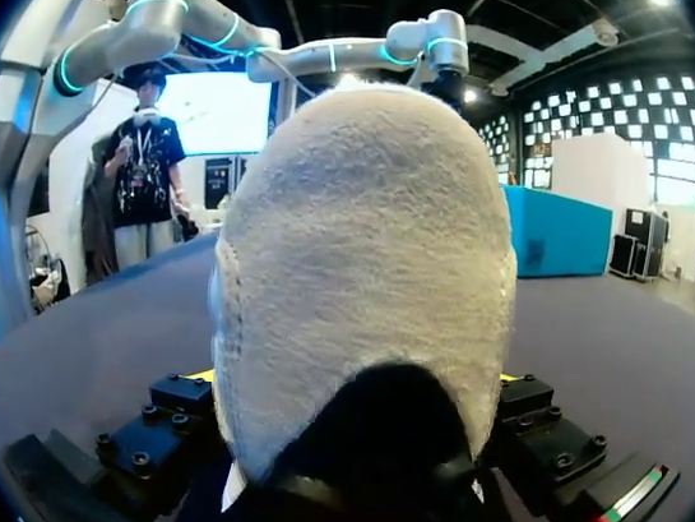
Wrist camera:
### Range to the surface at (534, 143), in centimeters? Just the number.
473

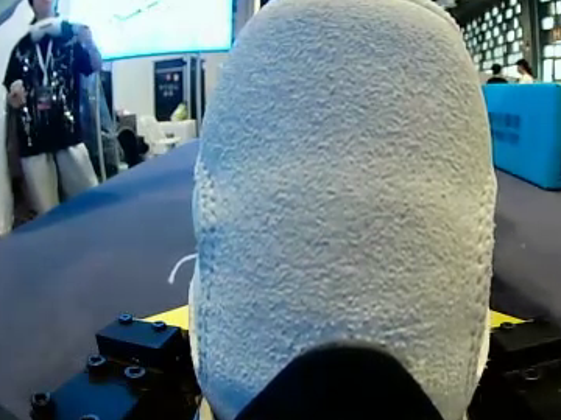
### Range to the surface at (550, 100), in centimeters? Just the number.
29

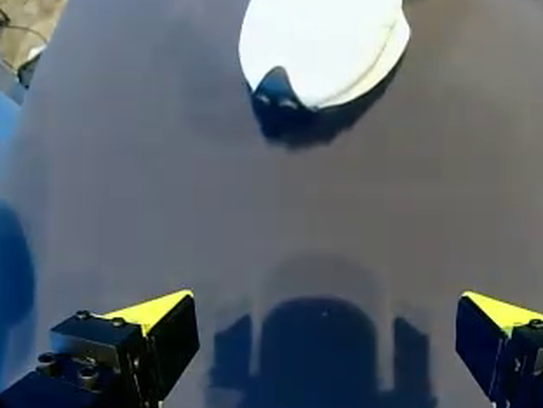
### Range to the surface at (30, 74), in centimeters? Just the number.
84

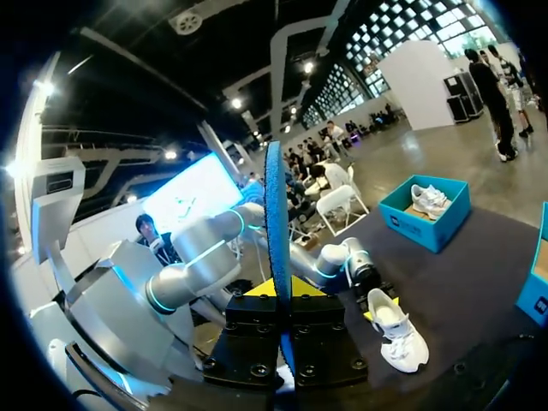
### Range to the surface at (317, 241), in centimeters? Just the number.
279

